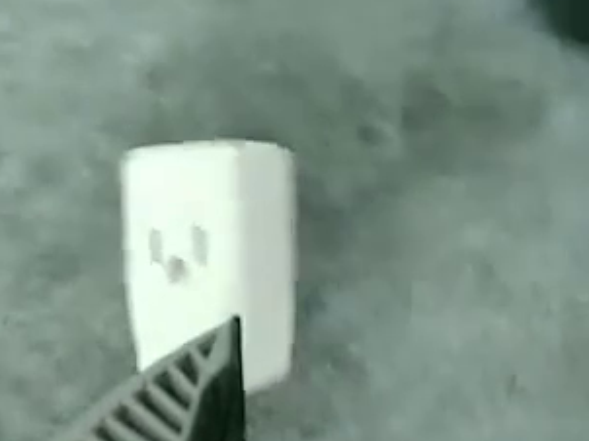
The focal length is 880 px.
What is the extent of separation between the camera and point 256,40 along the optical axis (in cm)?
17.5

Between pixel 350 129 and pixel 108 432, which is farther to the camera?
pixel 350 129

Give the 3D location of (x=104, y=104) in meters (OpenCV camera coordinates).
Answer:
(-0.037, -0.022, 0.171)

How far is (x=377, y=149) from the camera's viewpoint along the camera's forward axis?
181mm

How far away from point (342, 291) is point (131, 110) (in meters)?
0.06

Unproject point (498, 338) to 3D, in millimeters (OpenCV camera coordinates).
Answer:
(44, 25, 191)

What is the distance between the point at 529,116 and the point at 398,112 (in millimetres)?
29

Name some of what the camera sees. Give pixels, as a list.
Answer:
- white outlet socket block [207, 252]

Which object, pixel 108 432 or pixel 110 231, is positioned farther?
pixel 110 231

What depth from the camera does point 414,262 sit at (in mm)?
185

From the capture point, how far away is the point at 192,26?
0.17m

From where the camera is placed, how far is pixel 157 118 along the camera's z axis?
6.82 inches

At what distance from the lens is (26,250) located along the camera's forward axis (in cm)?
16.9

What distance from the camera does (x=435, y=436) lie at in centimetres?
19.0

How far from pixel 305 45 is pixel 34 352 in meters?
0.08

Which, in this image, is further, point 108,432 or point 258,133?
point 258,133

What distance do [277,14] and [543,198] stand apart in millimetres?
69

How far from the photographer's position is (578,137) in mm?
191
